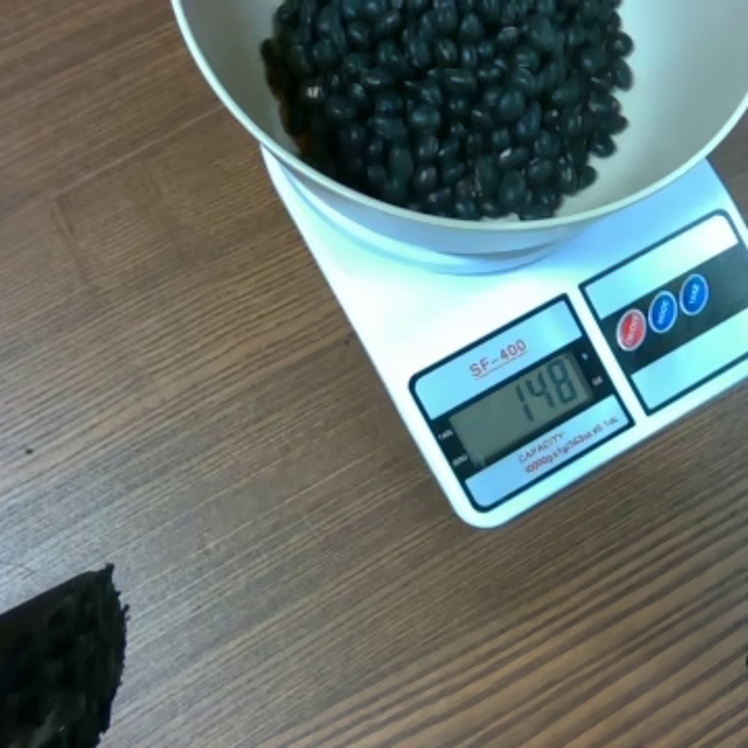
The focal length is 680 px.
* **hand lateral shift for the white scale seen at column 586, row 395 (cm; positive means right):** 4.9
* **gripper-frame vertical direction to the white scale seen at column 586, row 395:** down
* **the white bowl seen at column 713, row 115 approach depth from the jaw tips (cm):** 13.1
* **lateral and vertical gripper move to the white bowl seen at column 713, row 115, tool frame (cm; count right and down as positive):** [7.3, -5.5]
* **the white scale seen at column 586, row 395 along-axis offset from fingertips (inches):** 5.9
